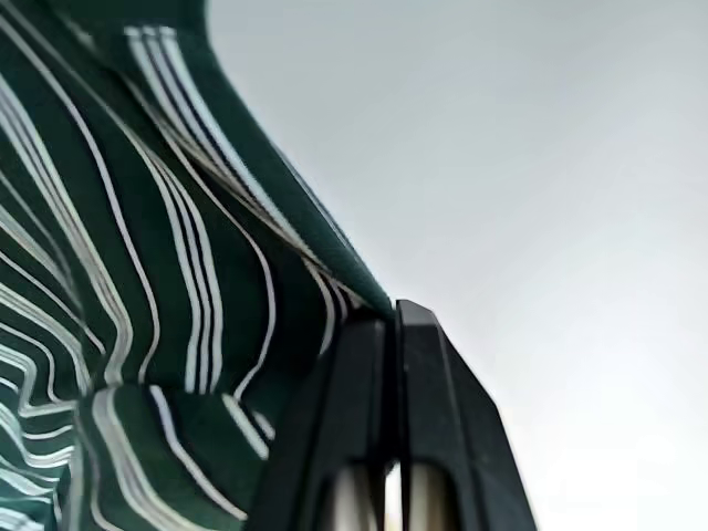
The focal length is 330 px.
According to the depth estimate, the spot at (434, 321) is 7.8 centimeters from the camera.
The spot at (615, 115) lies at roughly 13.4 centimeters from the camera.
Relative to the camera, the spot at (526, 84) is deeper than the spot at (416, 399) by 6.7 centimeters.
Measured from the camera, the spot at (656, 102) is 13.3 centimeters away.
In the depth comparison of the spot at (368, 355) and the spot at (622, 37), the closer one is the spot at (368, 355).
